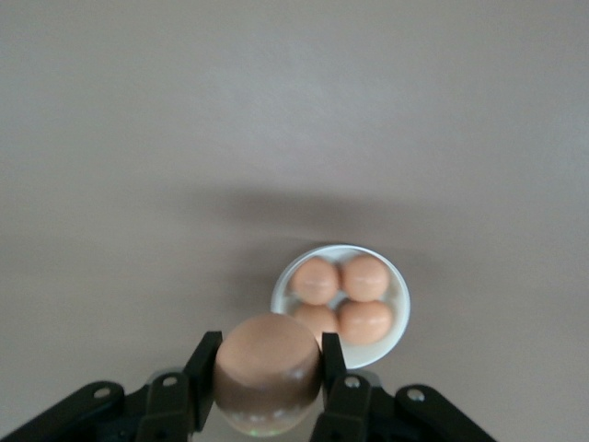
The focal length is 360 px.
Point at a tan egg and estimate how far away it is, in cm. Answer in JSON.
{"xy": [364, 321], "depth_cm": 32.3}
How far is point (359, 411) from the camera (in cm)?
10.2
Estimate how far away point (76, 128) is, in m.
0.329
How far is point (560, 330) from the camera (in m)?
0.370
